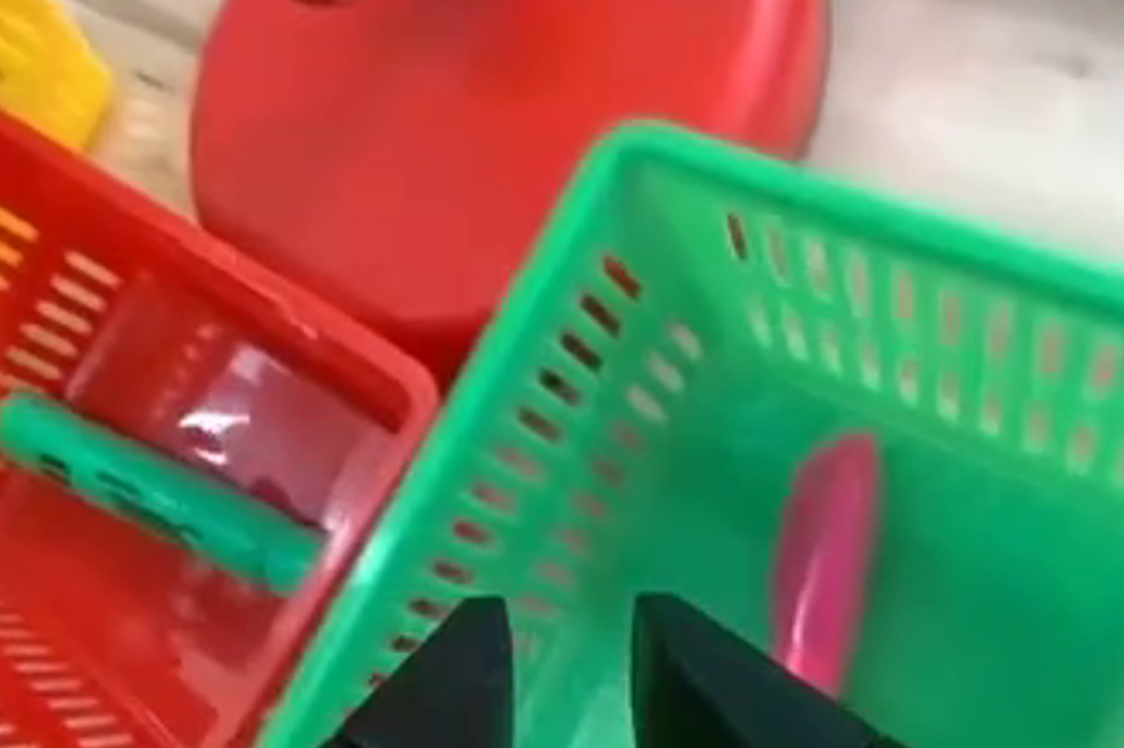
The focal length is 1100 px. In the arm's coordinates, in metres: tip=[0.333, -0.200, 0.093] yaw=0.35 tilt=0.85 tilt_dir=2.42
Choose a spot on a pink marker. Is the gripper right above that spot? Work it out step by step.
Pink marker: at (825, 602)
Where the gripper would land: (810, 727)
Offset right in the picture ≈ 0.006 m
Offset up in the picture ≈ 0.019 m
Picture right, in the arm's axes = (cos(yaw), sin(yaw)) = (cos(0.35), sin(0.35)) = (0.939, 0.343)
Picture up, in the arm's axes = (-sin(yaw), cos(yaw)) = (-0.343, 0.939)
Move = offset right × picture right + offset up × picture up = 0.006 × (0.939, 0.343) + 0.019 × (-0.343, 0.939) = (-0.001, 0.020) m
Target = tip + move = (0.333, -0.200) + (-0.001, 0.020) = (0.332, -0.180) m
Distance to move = √((-0.001)² + 0.020²) = 0.02002 m
Lined up (within 0.02 m)? 0.02002 ≥ 0.02, so no
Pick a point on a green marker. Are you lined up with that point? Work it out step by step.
Green marker: at (155, 490)
Where the gripper would land: (810, 727)
Offset right in the picture ≈ -0.132 m
Offset up in the picture ≈ 0.055 m
Picture right, in the arm's axes = (cos(yaw), sin(yaw)) = (cos(0.35), sin(0.35)) = (0.939, 0.343)
Picture up, in the arm's axes = (-sin(yaw), cos(yaw)) = (-0.343, 0.939)
Move = offset right × picture right + offset up × picture up = -0.132 × (0.939, 0.343) + 0.055 × (-0.343, 0.939) = (-0.143, 0.006) m
Target = tip + move = (0.333, -0.200) + (-0.143, 0.006) = (0.190, -0.194) m
Distance to move = √((-0.143)² + 0.006²) = 0.143 m
Lined up (within 0.02 m)? 0.143 ≥ 0.02, so no
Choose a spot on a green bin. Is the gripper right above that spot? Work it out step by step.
Green bin: at (968, 449)
Where the gripper would land: (810, 727)
Offset right in the picture ≈ 0.032 m
Offset up in the picture ≈ 0.044 m
Picture right, in the arm's axes = (cos(yaw), sin(yaw)) = (cos(0.35), sin(0.35)) = (0.939, 0.343)
Picture up, in the arm's axes = (-sin(yaw), cos(yaw)) = (-0.343, 0.939)
Move = offset right × picture right + offset up × picture up = 0.032 × (0.939, 0.343) + 0.044 × (-0.343, 0.939) = (0.015, 0.052) m
Target = tip + move = (0.333, -0.200) + (0.015, 0.052) = (0.348, -0.148) m
Distance to move = √(0.015² + 0.052²) = 0.054 m
Lined up (within 0.02 m)? 0.054 ≥ 0.02, so no
